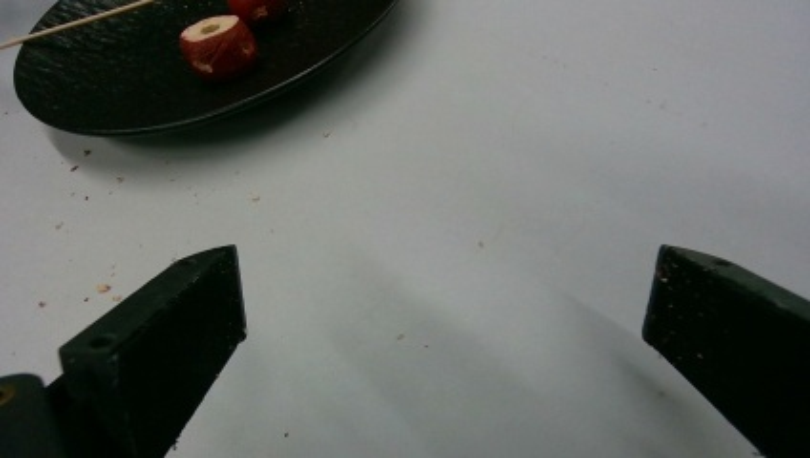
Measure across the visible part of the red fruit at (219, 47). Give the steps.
Physical size ≈ 3.0 cm
Edges: (186, 59), (253, 36)
Size in pixels = √((253 - 186)² + (59 - 36)²) = 71 px
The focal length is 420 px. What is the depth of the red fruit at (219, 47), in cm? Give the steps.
Distance from the camera = focal length × physical size / size in pixels = 420 × 3.0 / 71 = 17.7 cm
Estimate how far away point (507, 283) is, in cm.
12.3
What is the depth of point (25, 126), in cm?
21.4
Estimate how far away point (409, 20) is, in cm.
21.2
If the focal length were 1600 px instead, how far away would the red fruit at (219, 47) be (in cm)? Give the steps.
Distance from the camera = focal length × physical size / size in pixels = 1600 × 3.0 / 71 = 67.6 cm
